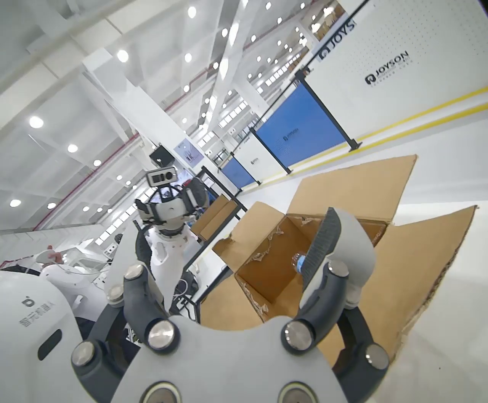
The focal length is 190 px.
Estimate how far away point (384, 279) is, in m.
0.209
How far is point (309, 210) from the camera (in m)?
0.453
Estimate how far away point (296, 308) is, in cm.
47.8
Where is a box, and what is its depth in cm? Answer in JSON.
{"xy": [221, 209], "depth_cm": 115.1}
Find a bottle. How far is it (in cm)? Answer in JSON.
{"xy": [295, 260], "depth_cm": 55.3}
